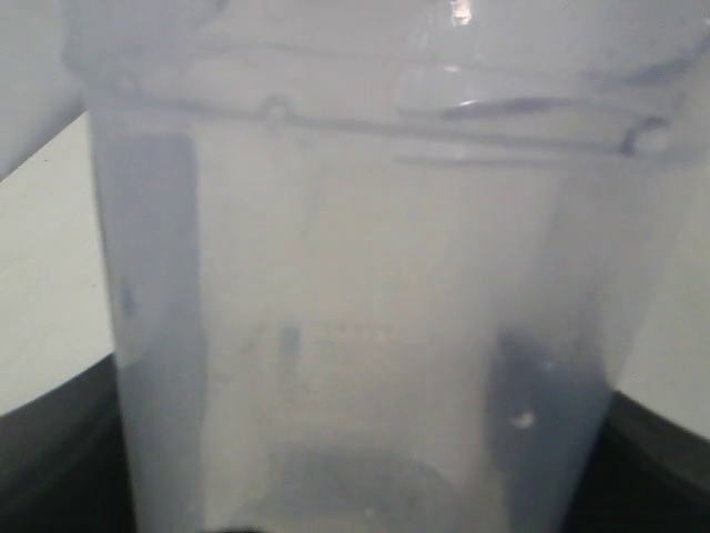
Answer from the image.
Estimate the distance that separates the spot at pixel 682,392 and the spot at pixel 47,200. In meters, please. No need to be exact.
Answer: It's about 0.42 m.
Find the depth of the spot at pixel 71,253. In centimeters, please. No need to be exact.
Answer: 34 cm from the camera.
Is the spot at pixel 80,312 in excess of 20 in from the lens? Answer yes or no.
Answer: No
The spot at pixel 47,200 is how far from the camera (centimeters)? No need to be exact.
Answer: I'd say 36 cm.
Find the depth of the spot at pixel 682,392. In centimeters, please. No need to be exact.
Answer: Roughly 33 cm from the viewpoint.
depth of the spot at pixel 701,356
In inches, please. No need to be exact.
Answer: It's about 14 in away.
